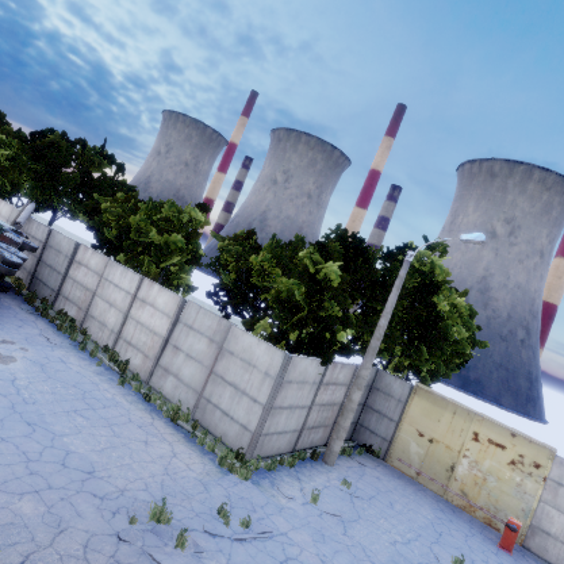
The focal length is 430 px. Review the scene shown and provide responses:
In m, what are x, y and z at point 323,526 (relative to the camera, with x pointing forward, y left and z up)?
(12.61, -1.17, -6.83)

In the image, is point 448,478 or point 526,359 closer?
point 448,478

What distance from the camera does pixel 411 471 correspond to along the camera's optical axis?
65.3 ft

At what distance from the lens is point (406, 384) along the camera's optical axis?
2074 cm

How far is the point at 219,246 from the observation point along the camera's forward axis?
2053 cm

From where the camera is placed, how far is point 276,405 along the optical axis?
14847mm

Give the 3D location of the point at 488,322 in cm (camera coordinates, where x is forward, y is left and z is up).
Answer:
(7893, -3714, -712)

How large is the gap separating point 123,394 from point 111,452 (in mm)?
4198

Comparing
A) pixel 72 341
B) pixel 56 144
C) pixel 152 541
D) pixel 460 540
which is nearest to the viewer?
pixel 152 541

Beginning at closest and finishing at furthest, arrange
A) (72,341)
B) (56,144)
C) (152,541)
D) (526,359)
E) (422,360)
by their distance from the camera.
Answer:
1. (152,541)
2. (72,341)
3. (422,360)
4. (56,144)
5. (526,359)

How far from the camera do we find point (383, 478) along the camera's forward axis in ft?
60.5

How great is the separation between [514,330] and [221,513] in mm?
81209

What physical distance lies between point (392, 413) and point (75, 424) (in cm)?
1406

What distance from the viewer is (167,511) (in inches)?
382

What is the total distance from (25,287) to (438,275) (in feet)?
76.6

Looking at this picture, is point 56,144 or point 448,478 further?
point 56,144

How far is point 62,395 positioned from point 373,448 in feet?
45.9

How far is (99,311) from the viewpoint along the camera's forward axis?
20154mm

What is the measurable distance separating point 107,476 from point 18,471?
6.45 ft

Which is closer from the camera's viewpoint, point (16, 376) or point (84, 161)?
point (16, 376)

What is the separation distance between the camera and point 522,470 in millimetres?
17819

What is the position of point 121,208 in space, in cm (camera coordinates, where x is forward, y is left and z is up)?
(2354, 888, 406)

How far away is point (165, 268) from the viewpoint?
2254 centimetres
